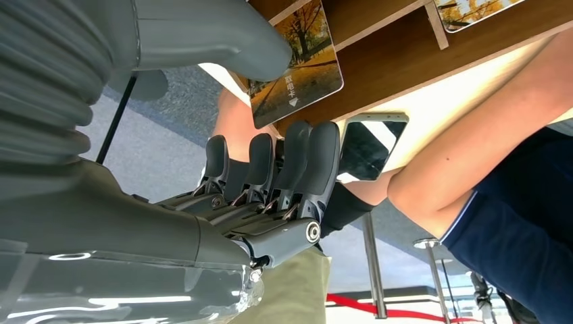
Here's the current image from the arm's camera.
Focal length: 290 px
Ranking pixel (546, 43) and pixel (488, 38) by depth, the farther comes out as pixel (546, 43).
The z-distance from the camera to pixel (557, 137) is 0.517 m.
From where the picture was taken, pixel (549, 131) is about 0.528 m away.
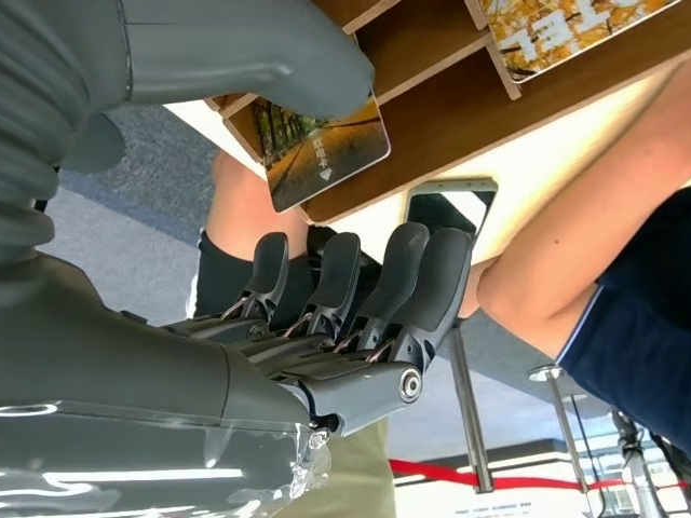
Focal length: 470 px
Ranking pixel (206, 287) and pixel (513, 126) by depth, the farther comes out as pixel (206, 287).
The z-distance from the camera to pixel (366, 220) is 0.421 m.
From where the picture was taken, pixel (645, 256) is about 0.575 m away.
